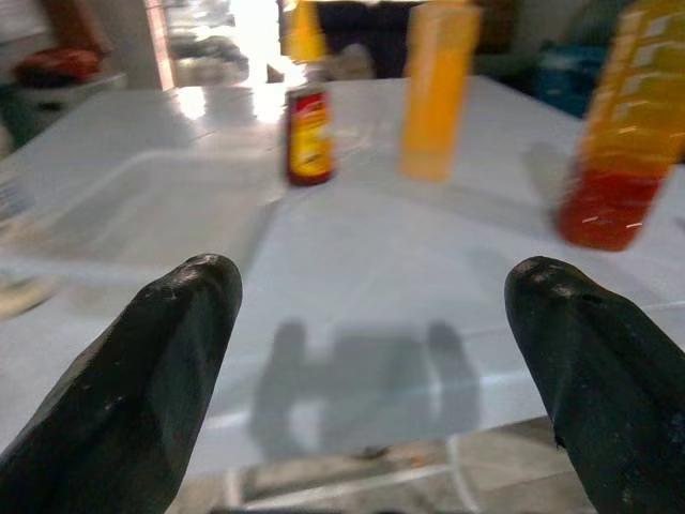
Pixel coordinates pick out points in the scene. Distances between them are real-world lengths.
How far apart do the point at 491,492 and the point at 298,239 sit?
856mm

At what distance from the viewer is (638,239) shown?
13.80 inches

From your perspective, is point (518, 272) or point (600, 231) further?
point (600, 231)

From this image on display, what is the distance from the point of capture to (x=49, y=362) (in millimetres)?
231

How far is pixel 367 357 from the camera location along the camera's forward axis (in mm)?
238

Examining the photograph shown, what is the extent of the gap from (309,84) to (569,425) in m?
0.37

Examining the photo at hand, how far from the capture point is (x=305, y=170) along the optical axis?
1.349 feet

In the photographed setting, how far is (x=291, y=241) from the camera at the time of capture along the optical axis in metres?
0.34

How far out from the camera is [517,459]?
0.99 metres

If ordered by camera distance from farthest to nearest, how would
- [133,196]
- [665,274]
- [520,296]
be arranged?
[133,196]
[665,274]
[520,296]

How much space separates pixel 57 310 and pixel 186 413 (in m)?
0.24

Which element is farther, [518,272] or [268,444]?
[268,444]

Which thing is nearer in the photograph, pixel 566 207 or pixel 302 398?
pixel 302 398

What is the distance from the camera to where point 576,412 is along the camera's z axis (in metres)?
0.08

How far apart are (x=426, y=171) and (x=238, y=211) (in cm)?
19.4

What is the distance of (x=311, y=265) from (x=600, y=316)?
248 mm

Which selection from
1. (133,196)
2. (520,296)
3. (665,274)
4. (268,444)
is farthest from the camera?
(133,196)

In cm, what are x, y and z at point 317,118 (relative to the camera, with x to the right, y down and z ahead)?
(-2.9, -12.5, 39.4)

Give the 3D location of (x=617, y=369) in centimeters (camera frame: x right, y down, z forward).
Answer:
(4.1, 1.7, 6.6)

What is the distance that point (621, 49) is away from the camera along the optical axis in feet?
0.93

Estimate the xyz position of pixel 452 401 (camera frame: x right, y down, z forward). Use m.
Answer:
(0.052, 0.073, 0.222)

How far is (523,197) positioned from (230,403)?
32.9cm

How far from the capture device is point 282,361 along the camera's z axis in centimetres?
23.4
